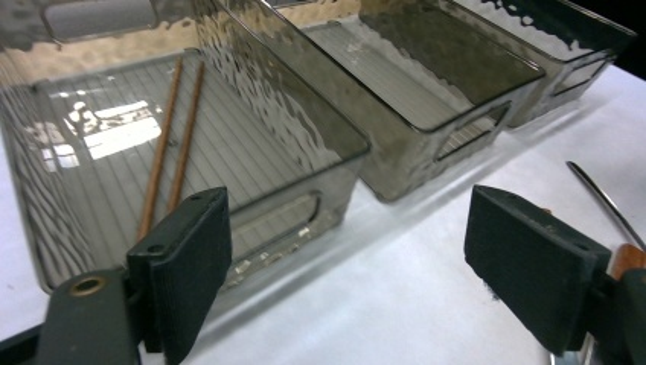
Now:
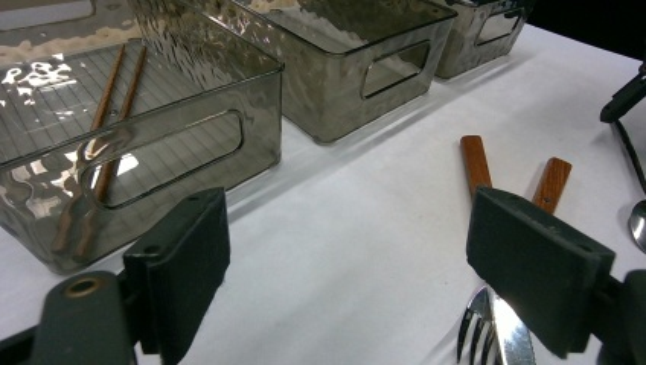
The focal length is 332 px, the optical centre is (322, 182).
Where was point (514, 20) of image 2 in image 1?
[596, 69]
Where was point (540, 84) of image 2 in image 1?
[612, 141]
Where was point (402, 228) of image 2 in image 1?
[466, 317]
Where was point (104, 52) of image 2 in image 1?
[160, 63]
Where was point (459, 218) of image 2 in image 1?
hidden
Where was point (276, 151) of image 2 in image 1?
[342, 212]
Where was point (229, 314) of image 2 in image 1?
out of view
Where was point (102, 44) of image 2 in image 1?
[159, 54]
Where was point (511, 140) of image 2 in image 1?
[580, 213]
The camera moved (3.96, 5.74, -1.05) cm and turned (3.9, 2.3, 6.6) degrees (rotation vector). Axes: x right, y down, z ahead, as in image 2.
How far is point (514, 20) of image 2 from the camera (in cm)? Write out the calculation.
Match in image 1: (596, 69)
Lens distortion: small
Corrected for the turn = (596, 69) rotated by (-3.9, -2.3, -6.6) degrees = (556, 69)
Parallax in y = 69 - 20 = 49 px
Pixels from centre = 69 - 182 = -113 px
Depth = (focal length * move down - pixels from centre * move ahead) / parallax = (332 * 5.74 - (-113) * (-1.05)) / 49 = (1905.68 - 118.65) / 49 = 1787.03 / 49 = 36.5 cm
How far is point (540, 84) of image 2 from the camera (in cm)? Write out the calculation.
Match in image 1: (612, 141)
Lens distortion: small
Corrected for the turn = (612, 141) rotated by (-3.9, -2.3, -6.6) degrees = (582, 134)
Parallax in y = 134 - 84 = 50 px
Pixels from centre = 134 - 182 = -48 px
Depth = (focal length * move down - pixels from centre * move ahead) / parallax = (332 * 5.74 - (-48) * (-1.05)) / 50 = (1905.68 - 50.4) / 50 = 1855.28 / 50 = 37.1 cm
